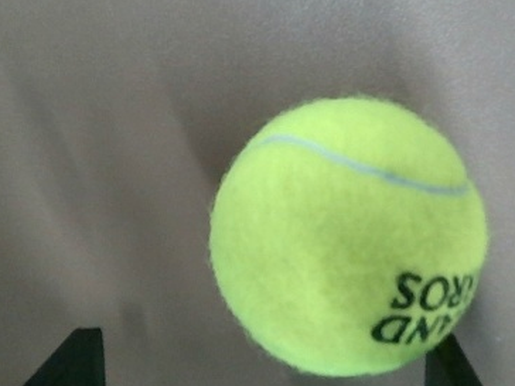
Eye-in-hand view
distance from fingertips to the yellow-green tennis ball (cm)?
8.0
